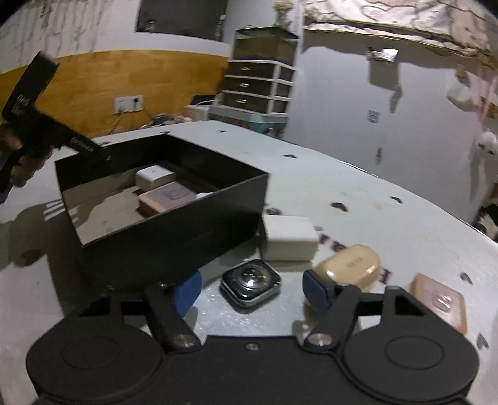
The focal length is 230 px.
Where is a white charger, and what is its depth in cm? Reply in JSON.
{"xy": [289, 238], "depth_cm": 20.8}
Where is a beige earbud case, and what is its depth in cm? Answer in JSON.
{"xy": [350, 265], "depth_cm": 16.8}
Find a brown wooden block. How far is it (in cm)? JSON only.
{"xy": [170, 197], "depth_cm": 25.8}
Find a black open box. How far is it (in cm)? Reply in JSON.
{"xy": [174, 230], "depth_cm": 15.4}
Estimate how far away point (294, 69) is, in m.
1.054
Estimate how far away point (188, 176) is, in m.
0.301
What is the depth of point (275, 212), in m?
0.298
